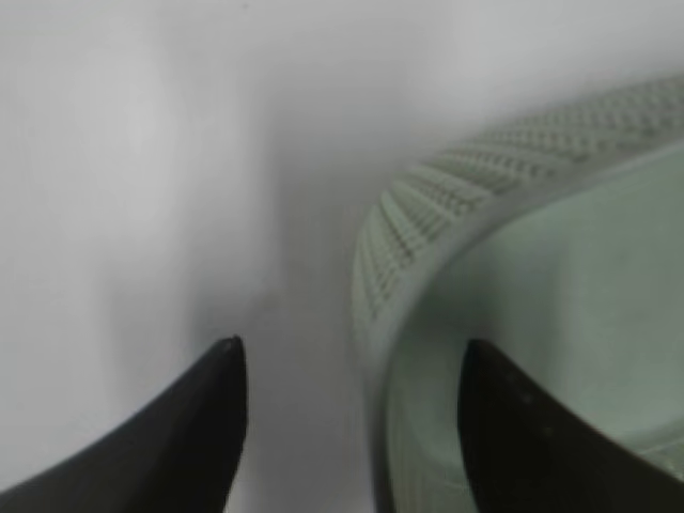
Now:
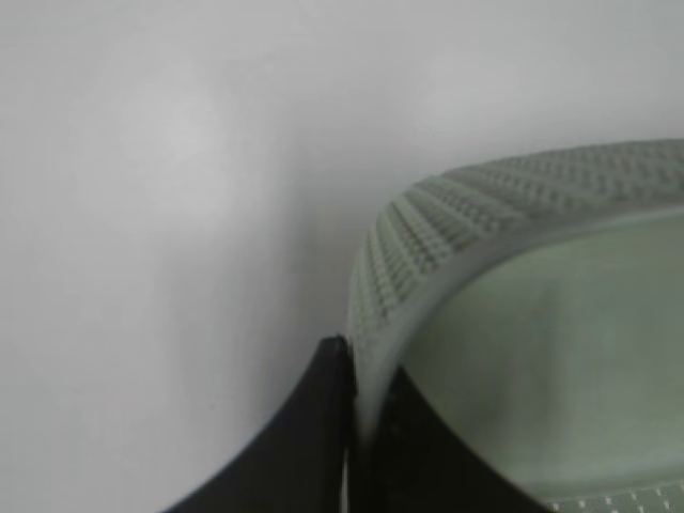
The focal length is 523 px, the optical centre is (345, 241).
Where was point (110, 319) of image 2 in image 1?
[22, 362]
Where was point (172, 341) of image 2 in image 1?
[107, 389]
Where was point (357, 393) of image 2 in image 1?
on the gripper
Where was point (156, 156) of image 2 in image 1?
[70, 144]
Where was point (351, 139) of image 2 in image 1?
[348, 123]
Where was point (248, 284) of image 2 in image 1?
[207, 318]
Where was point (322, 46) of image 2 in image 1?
out of view
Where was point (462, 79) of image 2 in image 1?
[510, 37]
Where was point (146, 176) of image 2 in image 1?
[58, 173]
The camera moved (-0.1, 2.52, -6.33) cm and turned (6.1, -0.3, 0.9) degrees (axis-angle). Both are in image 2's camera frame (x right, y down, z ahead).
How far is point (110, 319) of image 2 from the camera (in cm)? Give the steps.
Same point in image 1: (22, 362)
Lens distortion: small
With the camera's turn undone = (22, 362) rotated by (-6.1, 0.3, -0.9) degrees = (18, 427)
Disparity in y = 427 − 319 = 108 px
Pixels from centre = 427 − 241 = 186 px
Depth = (focal length × move down − pixels from centre × move ahead) ÷ disparity = (523 × 2.52 − 186 × (-6.33)) ÷ 108 = (1317.96 − (-1177.38)) ÷ 108 = 2495.34 ÷ 108 = 23.1 cm
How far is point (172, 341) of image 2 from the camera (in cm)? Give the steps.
Same point in image 1: (107, 389)
Lens distortion: small
With the camera's turn undone = (107, 389) rotated by (-6.1, 0.3, -0.9) degrees = (104, 455)
Disparity in y = 455 − 341 = 114 px
Pixels from centre = 455 − 241 = 214 px
Depth = (focal length × move down − pixels from centre × move ahead) ÷ disparity = (523 × 2.52 − 214 × (-6.33)) ÷ 114 = (1317.96 − (-1354.62)) ÷ 114 = 2672.58 ÷ 114 = 23.4 cm
